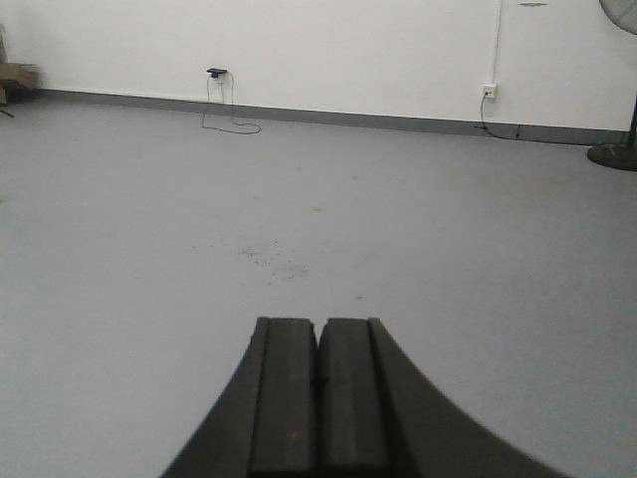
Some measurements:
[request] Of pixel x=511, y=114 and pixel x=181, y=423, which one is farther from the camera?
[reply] pixel x=511, y=114
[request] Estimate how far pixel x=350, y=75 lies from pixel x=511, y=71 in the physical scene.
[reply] 106cm
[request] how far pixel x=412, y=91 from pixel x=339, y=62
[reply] 56cm
